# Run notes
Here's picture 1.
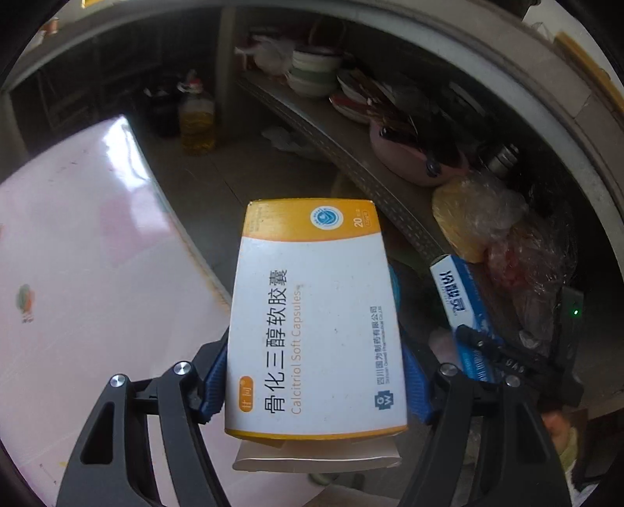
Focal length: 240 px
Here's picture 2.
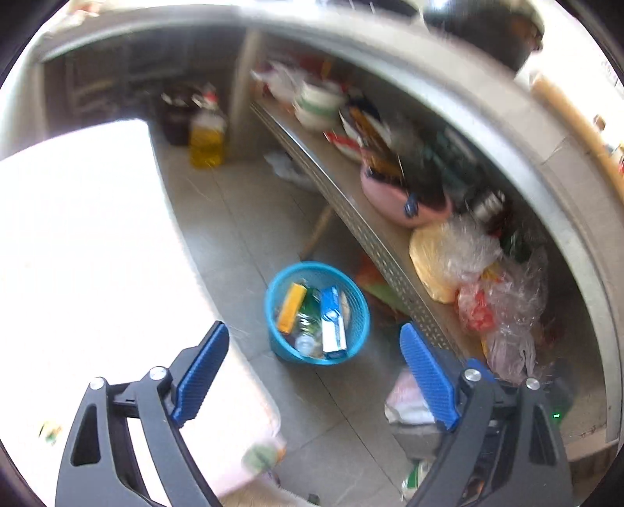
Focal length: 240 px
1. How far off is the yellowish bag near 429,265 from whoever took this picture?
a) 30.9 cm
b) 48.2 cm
b)
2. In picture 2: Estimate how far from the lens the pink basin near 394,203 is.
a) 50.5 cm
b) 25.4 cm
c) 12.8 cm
a)
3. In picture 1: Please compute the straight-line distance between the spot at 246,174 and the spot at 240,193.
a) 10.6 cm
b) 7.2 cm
a)
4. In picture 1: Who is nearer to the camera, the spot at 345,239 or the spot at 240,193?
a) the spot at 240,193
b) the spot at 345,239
b)
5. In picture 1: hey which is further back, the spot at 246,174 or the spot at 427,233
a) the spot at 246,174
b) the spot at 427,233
a)
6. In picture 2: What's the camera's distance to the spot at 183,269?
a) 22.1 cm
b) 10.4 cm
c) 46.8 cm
a)
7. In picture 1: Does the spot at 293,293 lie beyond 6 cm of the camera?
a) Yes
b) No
a)
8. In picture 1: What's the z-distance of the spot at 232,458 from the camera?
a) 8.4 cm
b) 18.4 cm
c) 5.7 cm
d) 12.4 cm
d)
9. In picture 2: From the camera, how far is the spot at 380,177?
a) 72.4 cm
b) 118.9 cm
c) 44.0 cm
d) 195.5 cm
c)
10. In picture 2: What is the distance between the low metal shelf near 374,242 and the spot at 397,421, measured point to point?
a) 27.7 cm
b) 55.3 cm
b)
